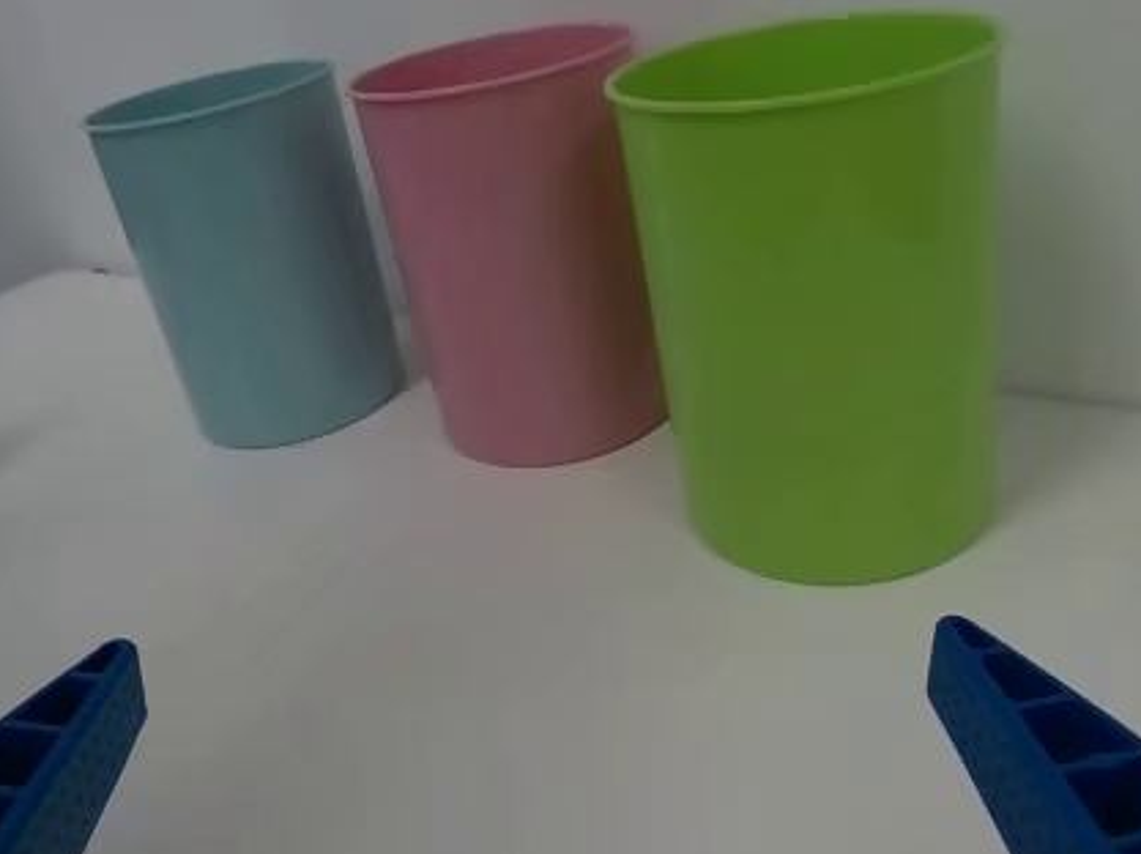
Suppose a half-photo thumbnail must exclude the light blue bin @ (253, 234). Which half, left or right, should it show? right
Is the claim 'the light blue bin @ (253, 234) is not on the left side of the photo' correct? no
